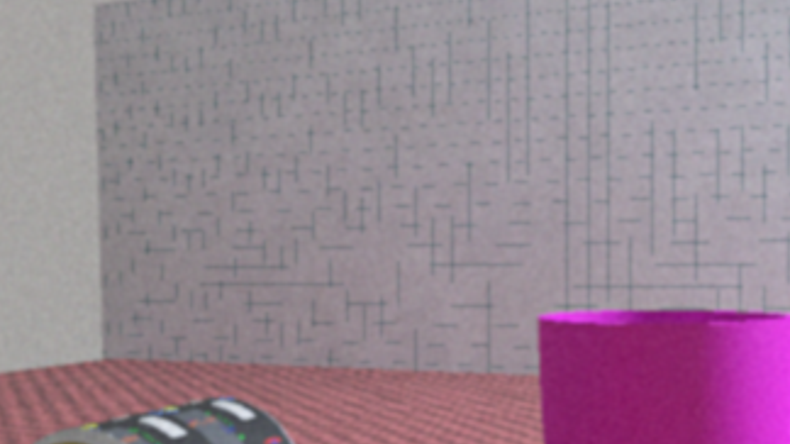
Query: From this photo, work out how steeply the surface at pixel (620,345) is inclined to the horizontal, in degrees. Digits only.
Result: 89
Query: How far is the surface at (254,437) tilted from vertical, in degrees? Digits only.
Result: 42
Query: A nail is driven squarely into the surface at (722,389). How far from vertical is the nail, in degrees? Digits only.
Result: 88
